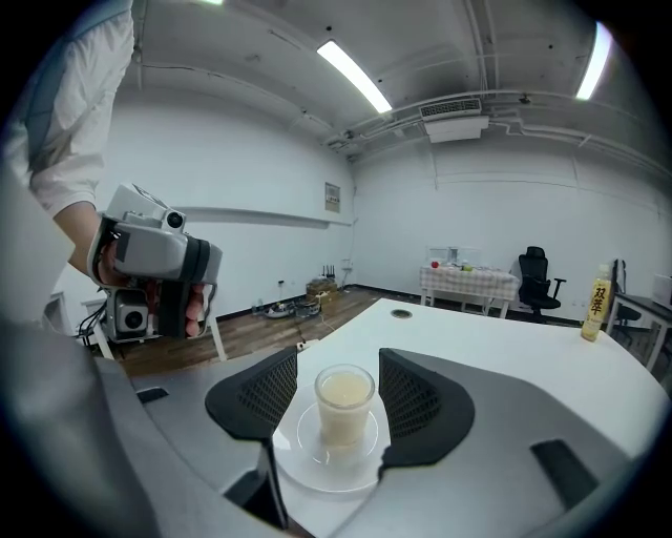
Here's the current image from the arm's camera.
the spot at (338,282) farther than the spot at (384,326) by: 2.97m
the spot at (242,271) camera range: 1.93m
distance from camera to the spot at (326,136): 2.36m
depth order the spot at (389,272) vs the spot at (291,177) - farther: The spot at (389,272)
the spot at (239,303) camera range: 1.94m
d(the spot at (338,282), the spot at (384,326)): 2.97m
